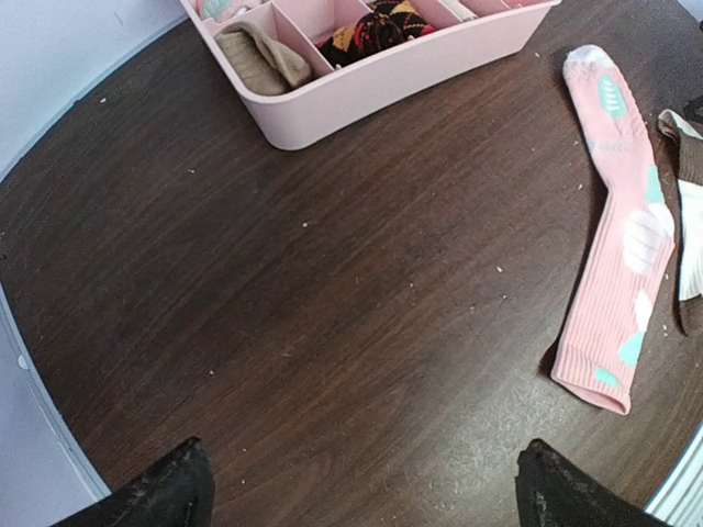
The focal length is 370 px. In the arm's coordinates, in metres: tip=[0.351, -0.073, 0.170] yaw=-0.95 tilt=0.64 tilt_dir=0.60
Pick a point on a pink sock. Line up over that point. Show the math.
Pink sock: at (599, 350)
Spot straight below the gripper: (360, 398)
Error right in the picture: about 0.195 m
Error up in the picture: about 0.027 m
Picture right, in the arm's axes = (cos(yaw), sin(yaw)) = (cos(-0.95), sin(-0.95)) = (0.582, -0.813)
Picture up, in the arm's axes = (-sin(yaw), cos(yaw)) = (0.813, 0.582)
Move = error right * picture right + error up * picture up = 0.195 * (0.582, -0.813) + 0.027 * (0.813, 0.582) = (0.135, -0.143) m
New position = tip + move = (0.351, -0.073) + (0.135, -0.143) = (0.486, -0.216) m
Length of the move = sqrt(0.135^2 + (-0.143)^2) = 0.197 m
Lined up before the move (within 0.02 m)? 0.197 >= 0.02, so no
